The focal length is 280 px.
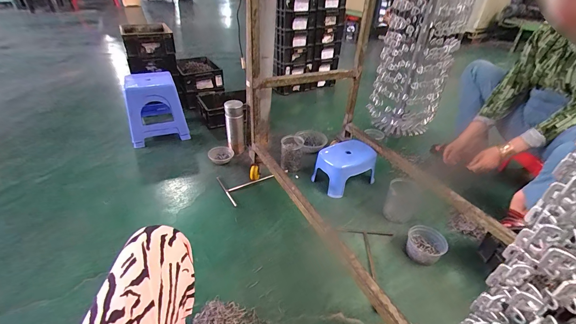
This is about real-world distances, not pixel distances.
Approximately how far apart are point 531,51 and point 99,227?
5.856ft

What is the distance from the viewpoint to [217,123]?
1.552 meters

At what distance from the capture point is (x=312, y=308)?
0.750m

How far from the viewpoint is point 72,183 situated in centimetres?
111.0

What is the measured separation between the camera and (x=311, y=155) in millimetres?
1309

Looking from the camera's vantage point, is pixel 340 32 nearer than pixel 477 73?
No

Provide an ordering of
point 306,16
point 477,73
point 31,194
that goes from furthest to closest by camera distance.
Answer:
point 306,16, point 477,73, point 31,194

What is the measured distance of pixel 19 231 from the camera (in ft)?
3.073

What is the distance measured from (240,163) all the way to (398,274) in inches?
30.82

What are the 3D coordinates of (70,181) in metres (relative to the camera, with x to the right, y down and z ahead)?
(-0.879, 0.078, 1.125)

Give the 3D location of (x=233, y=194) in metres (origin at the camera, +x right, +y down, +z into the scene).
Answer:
(-0.222, 0.130, 1.128)

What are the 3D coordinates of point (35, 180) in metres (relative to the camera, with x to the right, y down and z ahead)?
(-1.008, 0.073, 1.111)

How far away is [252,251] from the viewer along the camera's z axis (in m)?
0.893

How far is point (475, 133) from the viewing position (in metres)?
1.277

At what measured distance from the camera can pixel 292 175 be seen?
4.108 ft

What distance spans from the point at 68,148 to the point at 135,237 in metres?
1.154

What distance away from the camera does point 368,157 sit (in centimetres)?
114.6

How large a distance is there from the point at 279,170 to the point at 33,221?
0.879m

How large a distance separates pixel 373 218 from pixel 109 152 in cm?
121.4

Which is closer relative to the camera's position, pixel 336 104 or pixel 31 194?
pixel 31 194

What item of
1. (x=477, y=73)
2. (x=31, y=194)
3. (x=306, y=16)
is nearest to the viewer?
(x=31, y=194)

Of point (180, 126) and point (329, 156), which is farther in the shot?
point (180, 126)

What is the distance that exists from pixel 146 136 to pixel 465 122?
5.162ft
